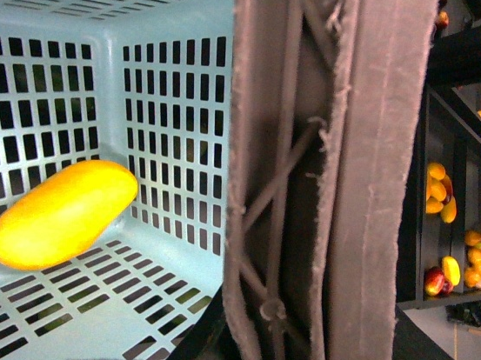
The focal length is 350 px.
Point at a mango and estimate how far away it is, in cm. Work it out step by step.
Pixel: (62, 214)
Endpoints: (39, 185), (87, 249)
Apparent size = sqrt((87 - 39)^2 + (249 - 185)^2) = 80 px
Actual size: about 6.3 cm
Depth = focal length * actual size / apparent size = 350 * 6.3 / 80 = 27.6 cm
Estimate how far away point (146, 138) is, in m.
0.311
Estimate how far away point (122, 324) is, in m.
0.249
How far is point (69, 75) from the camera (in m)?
0.289
